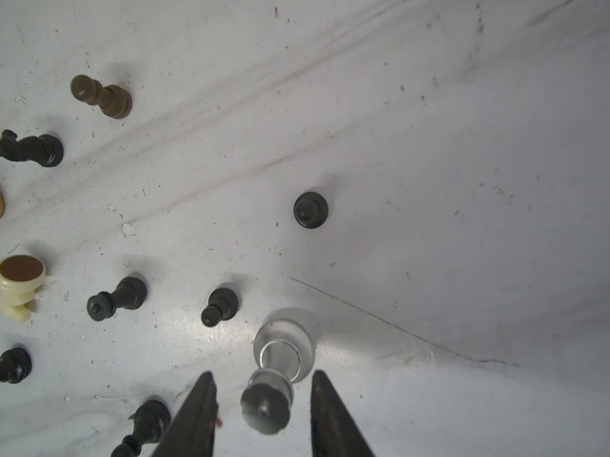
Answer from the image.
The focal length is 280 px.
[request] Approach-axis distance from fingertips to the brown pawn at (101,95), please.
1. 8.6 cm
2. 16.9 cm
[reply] 1
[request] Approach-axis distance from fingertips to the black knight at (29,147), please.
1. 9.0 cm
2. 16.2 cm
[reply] 1
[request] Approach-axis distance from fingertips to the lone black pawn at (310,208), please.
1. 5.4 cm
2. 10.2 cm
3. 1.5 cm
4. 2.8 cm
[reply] 1
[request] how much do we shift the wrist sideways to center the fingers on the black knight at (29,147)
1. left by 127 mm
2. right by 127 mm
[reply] 1
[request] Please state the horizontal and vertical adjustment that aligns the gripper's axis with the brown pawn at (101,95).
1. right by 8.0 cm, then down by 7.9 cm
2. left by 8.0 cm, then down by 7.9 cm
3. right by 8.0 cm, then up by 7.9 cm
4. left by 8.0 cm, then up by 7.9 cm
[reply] 4
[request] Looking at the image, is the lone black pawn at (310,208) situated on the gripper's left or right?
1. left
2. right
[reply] 2
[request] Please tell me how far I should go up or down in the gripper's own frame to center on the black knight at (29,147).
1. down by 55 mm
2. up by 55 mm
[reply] 2
